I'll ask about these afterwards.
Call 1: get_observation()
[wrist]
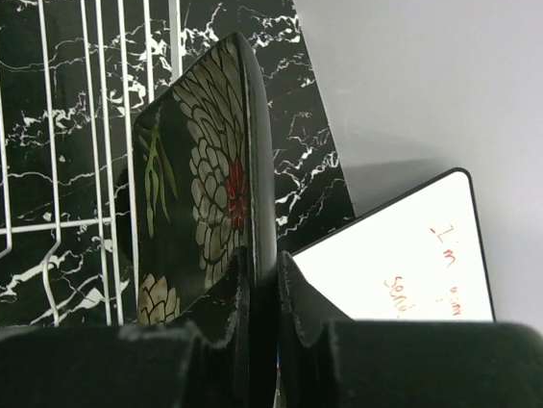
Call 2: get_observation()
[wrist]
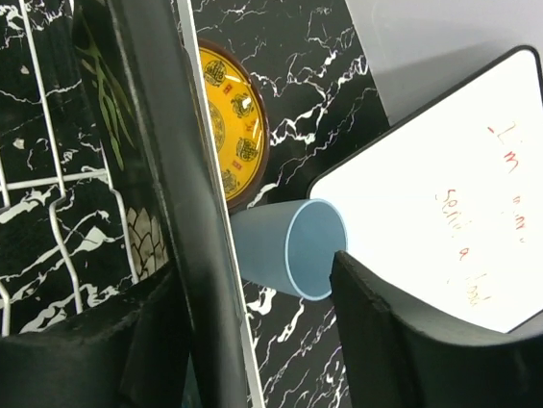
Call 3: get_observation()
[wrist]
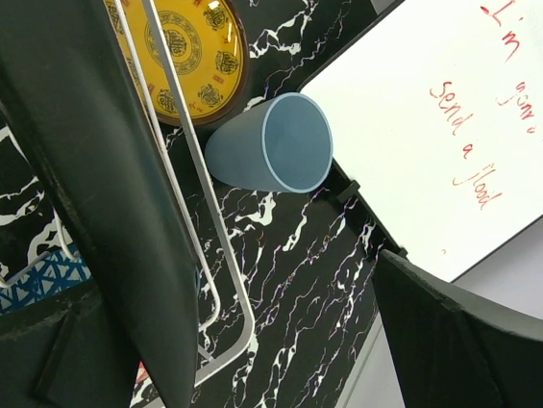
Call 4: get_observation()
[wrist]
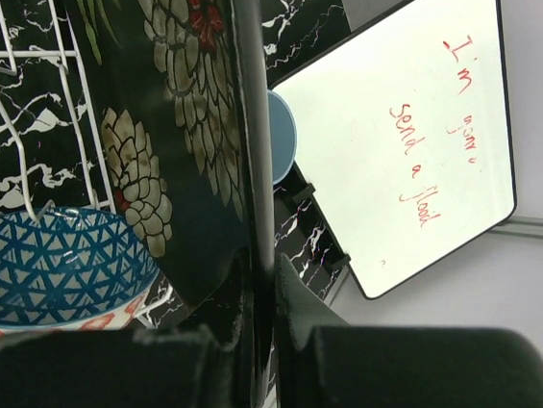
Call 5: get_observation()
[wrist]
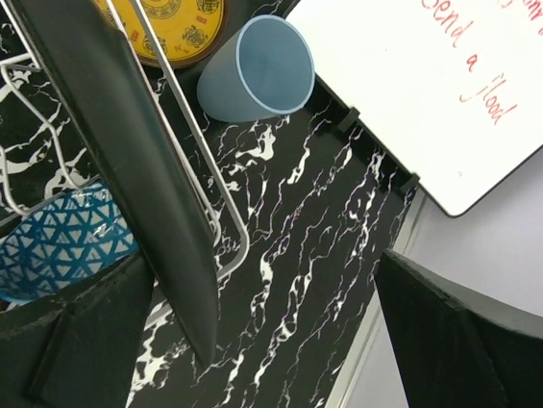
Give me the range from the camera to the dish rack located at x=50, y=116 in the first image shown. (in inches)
12.0 inches
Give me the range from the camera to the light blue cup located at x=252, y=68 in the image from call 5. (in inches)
14.1 inches
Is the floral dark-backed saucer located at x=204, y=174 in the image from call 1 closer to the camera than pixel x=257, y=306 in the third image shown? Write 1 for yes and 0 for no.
1
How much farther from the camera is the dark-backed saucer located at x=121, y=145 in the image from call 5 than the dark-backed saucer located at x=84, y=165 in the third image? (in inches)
1.2 inches
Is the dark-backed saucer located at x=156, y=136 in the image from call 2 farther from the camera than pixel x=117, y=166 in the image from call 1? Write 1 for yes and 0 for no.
0
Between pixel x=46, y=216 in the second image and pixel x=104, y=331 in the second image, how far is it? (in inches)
8.7 inches
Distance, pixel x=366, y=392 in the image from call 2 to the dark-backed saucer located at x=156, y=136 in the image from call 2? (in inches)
3.2 inches
